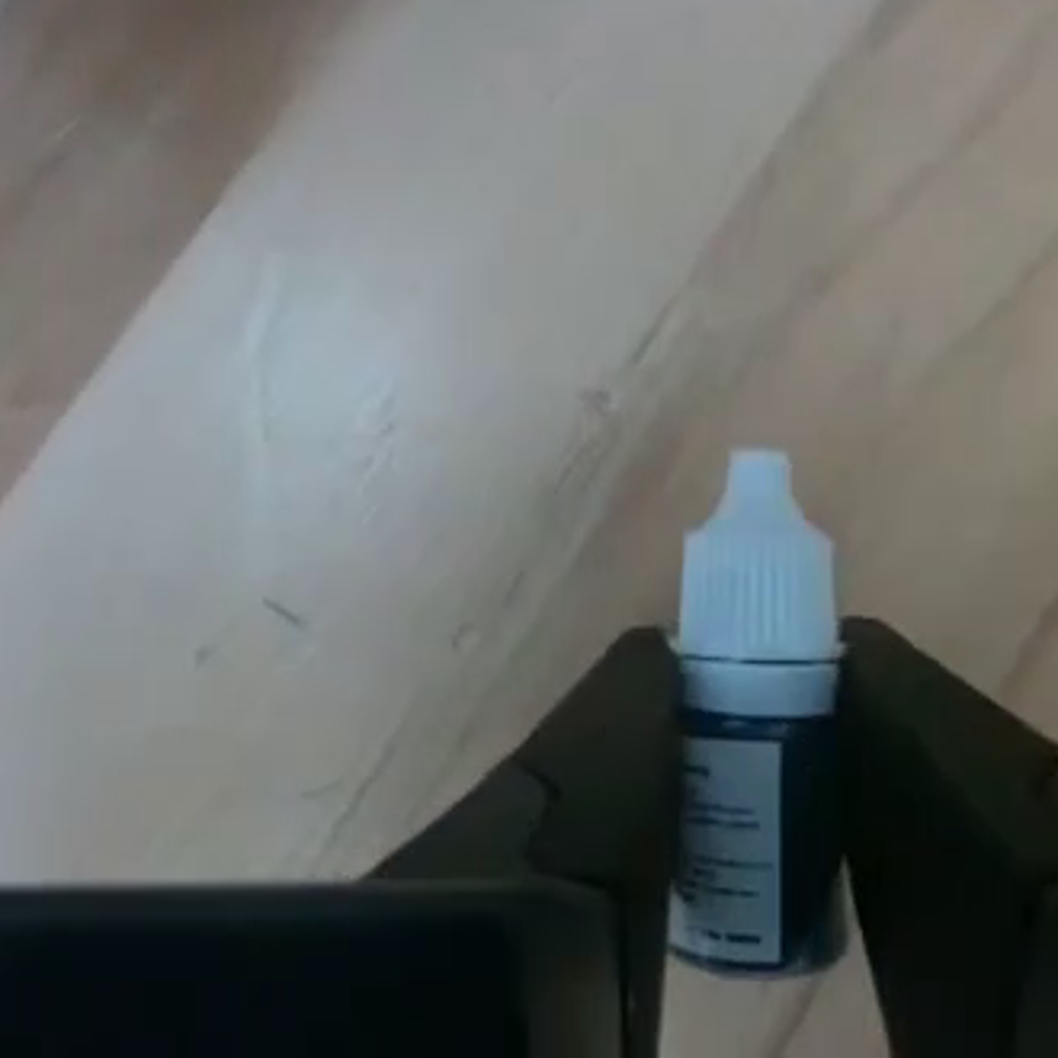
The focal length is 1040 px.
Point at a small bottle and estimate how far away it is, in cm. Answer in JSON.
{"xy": [761, 639], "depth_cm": 9.2}
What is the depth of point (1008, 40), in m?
0.114
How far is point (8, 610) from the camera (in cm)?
10.0
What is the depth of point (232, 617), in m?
0.103
